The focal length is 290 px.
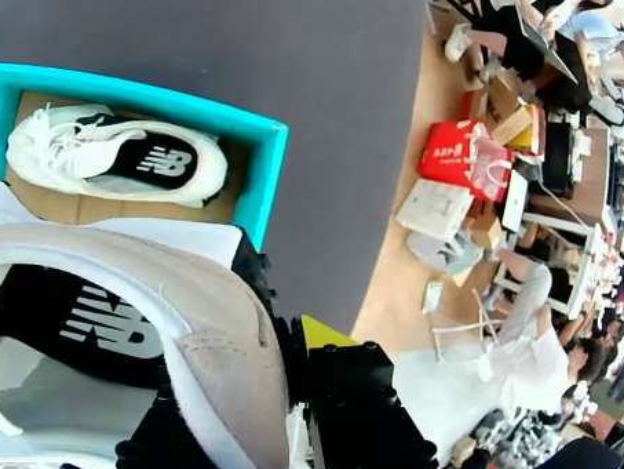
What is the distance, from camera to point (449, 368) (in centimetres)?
194.2

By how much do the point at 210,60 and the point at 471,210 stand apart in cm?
151.0

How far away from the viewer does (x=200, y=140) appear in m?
0.239

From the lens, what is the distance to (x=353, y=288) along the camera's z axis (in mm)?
467

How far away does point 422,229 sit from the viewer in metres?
1.249

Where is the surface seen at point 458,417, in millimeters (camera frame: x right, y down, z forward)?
(1580, 1935, 2340)

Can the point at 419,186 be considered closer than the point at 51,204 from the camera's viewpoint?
No

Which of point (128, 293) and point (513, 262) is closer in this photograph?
point (128, 293)

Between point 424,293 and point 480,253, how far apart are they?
40.1cm

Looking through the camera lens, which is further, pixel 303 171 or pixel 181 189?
pixel 303 171

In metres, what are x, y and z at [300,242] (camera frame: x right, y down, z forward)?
(-0.016, 0.011, 0.415)

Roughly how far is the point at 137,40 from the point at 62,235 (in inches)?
13.93

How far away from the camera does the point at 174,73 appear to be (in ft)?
0.979

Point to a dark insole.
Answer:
(80, 330)

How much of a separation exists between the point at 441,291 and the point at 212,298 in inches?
71.76

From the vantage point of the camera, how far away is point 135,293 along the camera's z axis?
6.7 cm

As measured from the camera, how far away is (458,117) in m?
1.406

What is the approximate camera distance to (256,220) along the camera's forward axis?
24.7 centimetres
